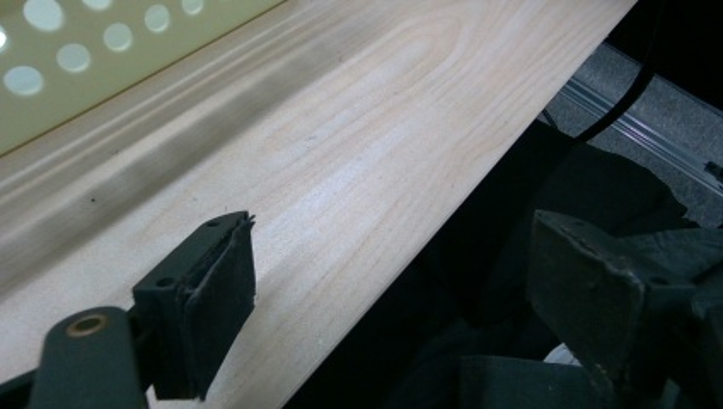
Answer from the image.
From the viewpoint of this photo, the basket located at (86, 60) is 0.118 m away.
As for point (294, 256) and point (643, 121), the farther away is point (643, 121).
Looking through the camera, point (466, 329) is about 0.235 m away.
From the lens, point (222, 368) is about 0.103 m away.
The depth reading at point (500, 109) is 0.165 m.
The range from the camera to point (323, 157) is 0.139 m.
